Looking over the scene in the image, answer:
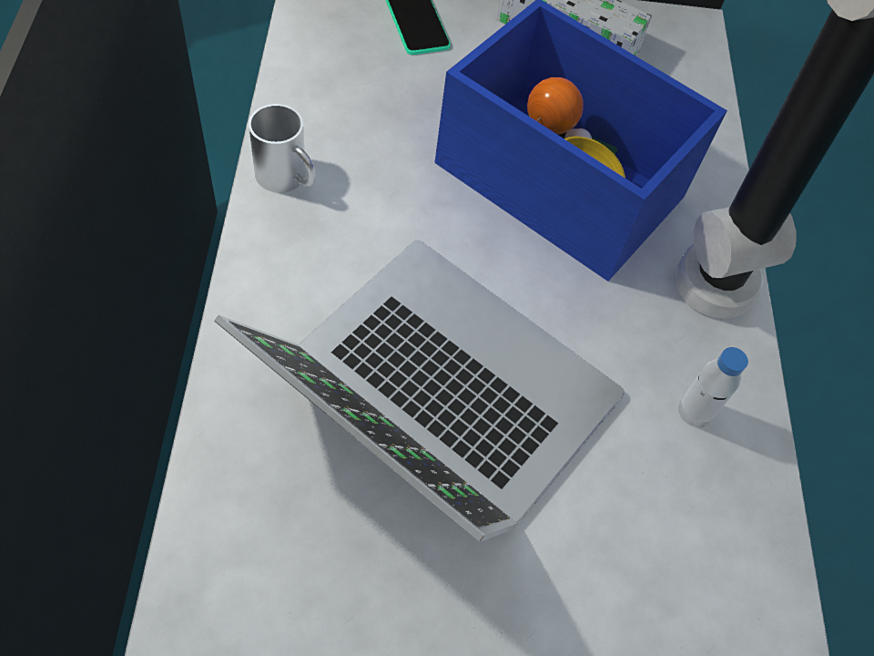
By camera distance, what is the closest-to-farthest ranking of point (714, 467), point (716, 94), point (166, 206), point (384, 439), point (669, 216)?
point (384, 439) < point (714, 467) < point (669, 216) < point (716, 94) < point (166, 206)

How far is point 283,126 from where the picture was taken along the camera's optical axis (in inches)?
47.76

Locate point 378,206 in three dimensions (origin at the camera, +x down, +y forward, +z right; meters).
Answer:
(-0.166, 1.231, -0.080)

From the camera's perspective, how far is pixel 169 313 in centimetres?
172.7

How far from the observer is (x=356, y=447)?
1.043m

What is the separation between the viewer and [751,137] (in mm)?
2356

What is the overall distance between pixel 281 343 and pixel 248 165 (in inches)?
14.03

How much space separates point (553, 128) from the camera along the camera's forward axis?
1.217 meters

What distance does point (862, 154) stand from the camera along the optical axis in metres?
2.359

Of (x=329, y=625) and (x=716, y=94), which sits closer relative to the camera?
(x=329, y=625)

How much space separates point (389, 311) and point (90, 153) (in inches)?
18.49

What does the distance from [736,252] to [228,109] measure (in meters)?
1.525

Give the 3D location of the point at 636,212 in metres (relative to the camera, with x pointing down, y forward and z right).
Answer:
(-0.138, 1.078, 0.239)

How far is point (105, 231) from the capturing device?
1309 millimetres

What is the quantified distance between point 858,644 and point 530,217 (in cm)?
109.6

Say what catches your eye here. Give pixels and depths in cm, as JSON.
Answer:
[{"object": "mug", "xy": [280, 157], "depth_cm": 117.0}]

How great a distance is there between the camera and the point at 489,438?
1050mm

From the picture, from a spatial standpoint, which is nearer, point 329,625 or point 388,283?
point 329,625
